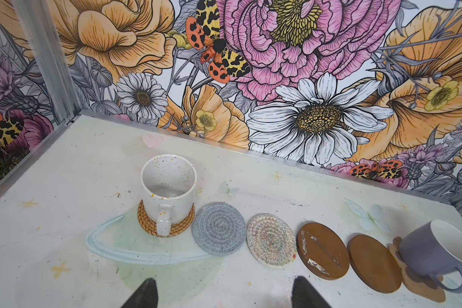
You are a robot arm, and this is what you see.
Locate a tan woven coaster with one point.
(146, 224)
Is there a white cup in view? (yes/no)
yes
